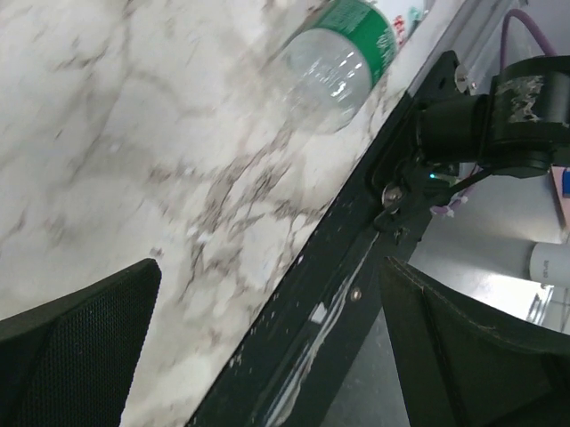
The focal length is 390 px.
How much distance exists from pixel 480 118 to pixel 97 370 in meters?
0.341

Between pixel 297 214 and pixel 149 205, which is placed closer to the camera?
pixel 149 205

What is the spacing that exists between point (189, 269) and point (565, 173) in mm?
737

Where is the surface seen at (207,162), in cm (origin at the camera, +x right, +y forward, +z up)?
(-4.9, 24.8, 3.3)

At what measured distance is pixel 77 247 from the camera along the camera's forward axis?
203mm

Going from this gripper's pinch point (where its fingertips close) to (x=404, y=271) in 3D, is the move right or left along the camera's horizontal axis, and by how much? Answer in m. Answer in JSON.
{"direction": "right", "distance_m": 0.045}

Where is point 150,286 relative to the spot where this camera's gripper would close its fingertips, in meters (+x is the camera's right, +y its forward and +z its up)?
(-0.043, -0.008, -0.006)

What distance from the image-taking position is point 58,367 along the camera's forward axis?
0.272ft

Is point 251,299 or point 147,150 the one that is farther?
point 251,299

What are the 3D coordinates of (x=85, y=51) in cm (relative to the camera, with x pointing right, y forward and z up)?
(-10.2, 19.8, 8.4)

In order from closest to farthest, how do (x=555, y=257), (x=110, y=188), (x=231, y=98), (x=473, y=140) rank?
(x=110, y=188), (x=231, y=98), (x=473, y=140), (x=555, y=257)

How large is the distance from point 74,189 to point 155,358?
112mm

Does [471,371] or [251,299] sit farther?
[251,299]

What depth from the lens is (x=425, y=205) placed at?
398 mm

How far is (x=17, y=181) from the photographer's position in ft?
0.604

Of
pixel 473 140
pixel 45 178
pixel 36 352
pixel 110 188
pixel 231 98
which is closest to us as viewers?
pixel 36 352

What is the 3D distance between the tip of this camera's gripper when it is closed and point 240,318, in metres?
0.139

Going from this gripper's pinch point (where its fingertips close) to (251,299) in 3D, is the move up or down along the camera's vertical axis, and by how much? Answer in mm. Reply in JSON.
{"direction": "down", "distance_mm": 42}

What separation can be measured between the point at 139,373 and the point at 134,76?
173 mm

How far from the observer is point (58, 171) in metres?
0.195

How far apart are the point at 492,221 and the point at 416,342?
1.616 ft

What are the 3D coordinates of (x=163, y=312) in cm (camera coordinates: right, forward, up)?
(-7.5, 23.7, -6.1)

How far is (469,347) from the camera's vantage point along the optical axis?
0.080m

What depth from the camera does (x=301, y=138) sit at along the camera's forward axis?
0.298 meters

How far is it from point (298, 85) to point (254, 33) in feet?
0.156

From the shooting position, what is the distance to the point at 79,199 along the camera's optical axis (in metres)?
0.202

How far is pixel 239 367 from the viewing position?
0.910 feet
